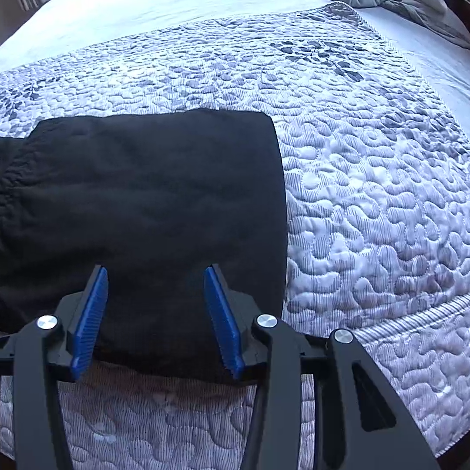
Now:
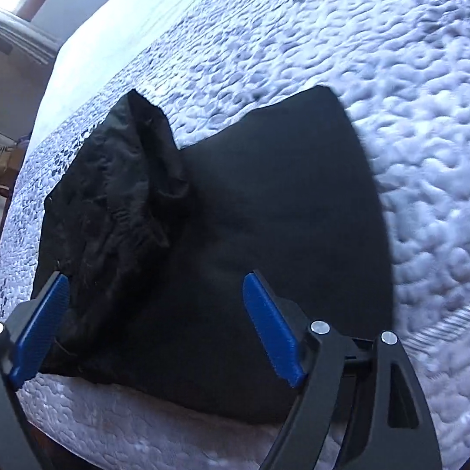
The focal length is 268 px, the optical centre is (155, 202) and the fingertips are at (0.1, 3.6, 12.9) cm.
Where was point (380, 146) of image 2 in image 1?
[316, 183]
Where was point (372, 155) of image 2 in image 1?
[308, 186]
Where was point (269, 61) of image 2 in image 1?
[245, 89]
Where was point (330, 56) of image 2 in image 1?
[299, 107]
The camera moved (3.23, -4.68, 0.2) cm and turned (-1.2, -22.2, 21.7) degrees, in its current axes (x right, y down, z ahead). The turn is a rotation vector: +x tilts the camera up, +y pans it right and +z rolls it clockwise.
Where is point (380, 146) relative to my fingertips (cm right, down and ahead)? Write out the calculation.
In image 1: (316, 183)
Lens distortion: too large to triangulate
Estimated depth ~ 14.2 cm
Right of the camera ~ 16.5 cm
Down from the camera ~ -4.1 cm
Offset = (right, down, depth) - fingertips = (16.5, -4.1, 14.2) - (0.1, 3.6, 12.9) = (16.4, -7.7, 1.3) cm
Between the fingers? no
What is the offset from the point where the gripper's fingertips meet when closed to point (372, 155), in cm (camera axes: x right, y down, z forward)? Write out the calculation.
In image 1: (308, 186)
Lens distortion: too large to triangulate
Estimated depth ~ 14.6 cm
Right of the camera ~ 15.9 cm
Down from the camera ~ -3.5 cm
Offset = (right, down, depth) - fingertips = (15.9, -3.5, 14.6) - (0.1, 3.6, 12.9) = (15.8, -7.1, 1.7) cm
Between the fingers? no
